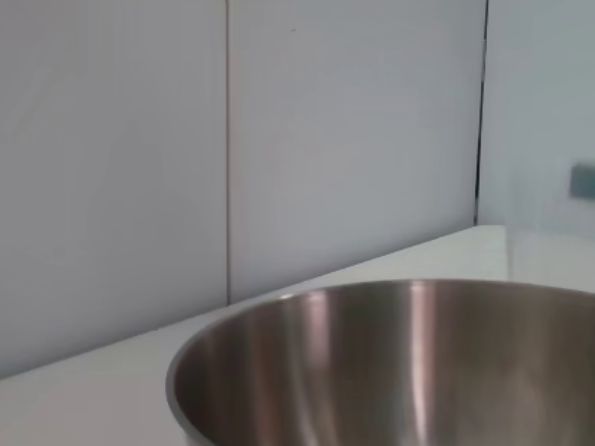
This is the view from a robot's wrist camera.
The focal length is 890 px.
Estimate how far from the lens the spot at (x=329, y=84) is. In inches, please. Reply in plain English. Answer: The depth is 29.6 in.
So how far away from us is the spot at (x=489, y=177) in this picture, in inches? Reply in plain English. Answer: It's 38.1 in away.
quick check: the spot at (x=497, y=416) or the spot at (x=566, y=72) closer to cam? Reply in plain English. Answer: Looks like the spot at (x=497, y=416).
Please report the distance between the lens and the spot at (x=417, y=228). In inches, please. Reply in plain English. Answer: 35.1 in from the camera.
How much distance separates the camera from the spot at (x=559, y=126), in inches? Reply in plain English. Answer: Looks like 35.7 in.
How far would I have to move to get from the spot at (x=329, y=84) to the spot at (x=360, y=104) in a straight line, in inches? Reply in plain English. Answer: The distance is about 1.9 in.
